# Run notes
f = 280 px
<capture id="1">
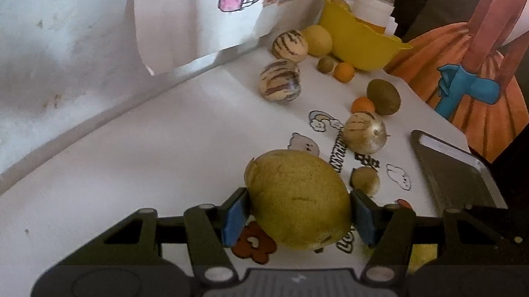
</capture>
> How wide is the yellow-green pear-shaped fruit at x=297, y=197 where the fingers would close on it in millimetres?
50
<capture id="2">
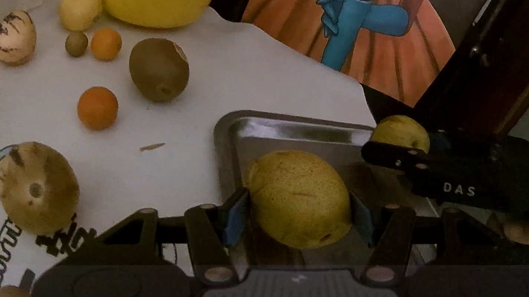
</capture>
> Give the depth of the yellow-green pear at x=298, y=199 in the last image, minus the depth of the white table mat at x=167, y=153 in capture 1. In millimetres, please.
-55
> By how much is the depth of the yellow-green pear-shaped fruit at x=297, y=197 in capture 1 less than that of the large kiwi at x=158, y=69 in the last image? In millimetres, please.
71
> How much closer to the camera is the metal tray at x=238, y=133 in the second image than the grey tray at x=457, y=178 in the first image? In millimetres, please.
152
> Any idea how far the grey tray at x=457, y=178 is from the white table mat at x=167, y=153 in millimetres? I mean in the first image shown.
409
